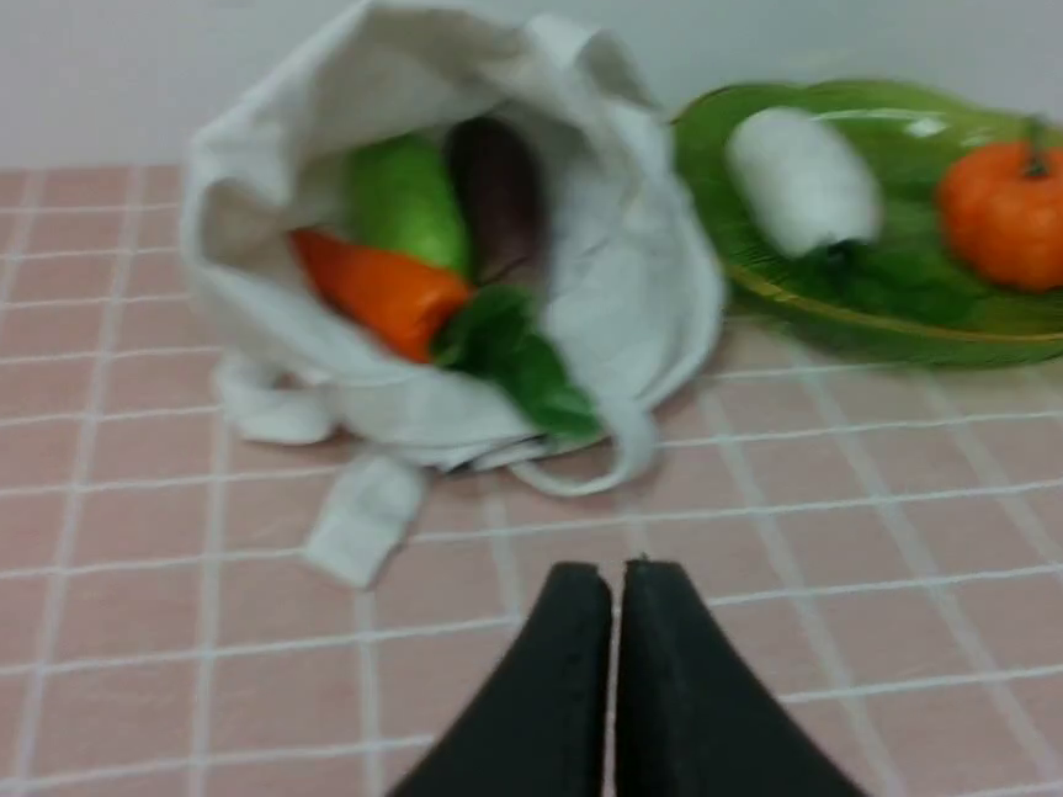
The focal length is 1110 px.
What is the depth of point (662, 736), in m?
0.083
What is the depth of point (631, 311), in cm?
44.2
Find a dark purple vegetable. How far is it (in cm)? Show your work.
Pixel: (495, 170)
Opposite edges: (463, 214), (544, 193)
Span in the image = sqrt((544 - 463)^2 + (214 - 193)^2) = 84 px
Physical span: about 3.6 cm
Distance from the camera = focal length * physical span / span in the image = 1110 * 3.6 / 84 = 47.6 cm
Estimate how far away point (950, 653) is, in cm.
36.2
